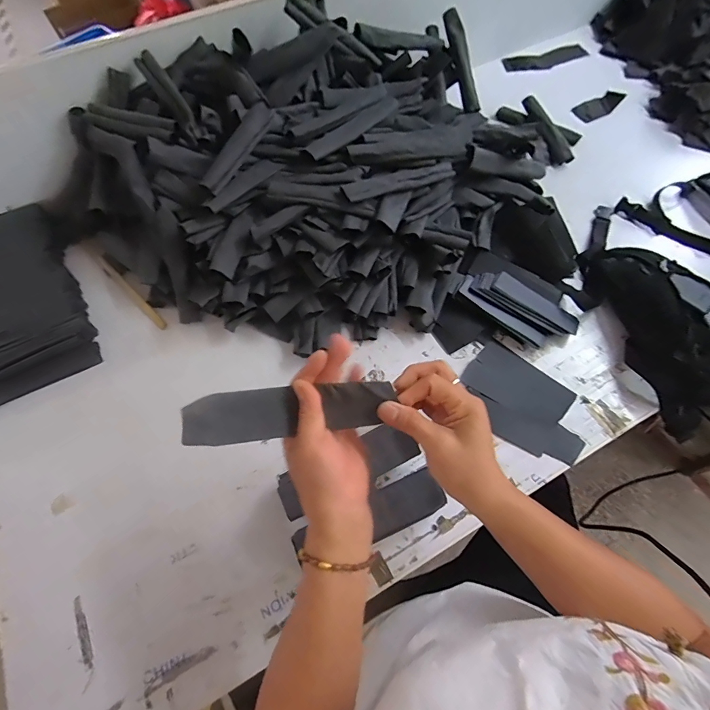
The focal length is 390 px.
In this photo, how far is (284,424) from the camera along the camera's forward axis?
1.110 ft

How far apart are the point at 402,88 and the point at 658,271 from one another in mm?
523

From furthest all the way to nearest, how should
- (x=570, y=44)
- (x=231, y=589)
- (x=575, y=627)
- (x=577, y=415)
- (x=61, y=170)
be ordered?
(x=570, y=44), (x=61, y=170), (x=577, y=415), (x=231, y=589), (x=575, y=627)

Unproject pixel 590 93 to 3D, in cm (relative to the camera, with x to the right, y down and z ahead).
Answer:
(55.3, -61.6, 91.0)

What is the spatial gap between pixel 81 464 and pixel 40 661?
231mm

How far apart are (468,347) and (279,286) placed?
31.9 cm

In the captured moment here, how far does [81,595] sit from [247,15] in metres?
0.925

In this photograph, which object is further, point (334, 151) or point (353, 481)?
point (334, 151)

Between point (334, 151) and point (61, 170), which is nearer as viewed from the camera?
point (334, 151)

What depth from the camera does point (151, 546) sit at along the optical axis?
513 mm

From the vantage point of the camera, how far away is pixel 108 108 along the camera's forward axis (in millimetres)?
622

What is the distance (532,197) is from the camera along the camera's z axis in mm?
684

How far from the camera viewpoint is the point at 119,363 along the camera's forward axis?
2.090ft

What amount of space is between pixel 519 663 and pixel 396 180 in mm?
595

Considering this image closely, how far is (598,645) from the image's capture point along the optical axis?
0.832 ft

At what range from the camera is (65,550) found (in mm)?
510

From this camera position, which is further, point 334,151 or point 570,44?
point 570,44

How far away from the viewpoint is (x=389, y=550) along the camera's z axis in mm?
501

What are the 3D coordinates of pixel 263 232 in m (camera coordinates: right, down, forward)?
(-0.134, -0.180, 0.567)

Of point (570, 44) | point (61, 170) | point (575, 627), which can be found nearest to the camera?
point (575, 627)

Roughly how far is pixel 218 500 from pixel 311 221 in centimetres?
43.0

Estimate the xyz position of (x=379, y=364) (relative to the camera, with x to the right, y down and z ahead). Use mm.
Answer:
(40, 15, 623)

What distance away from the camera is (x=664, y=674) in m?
0.232
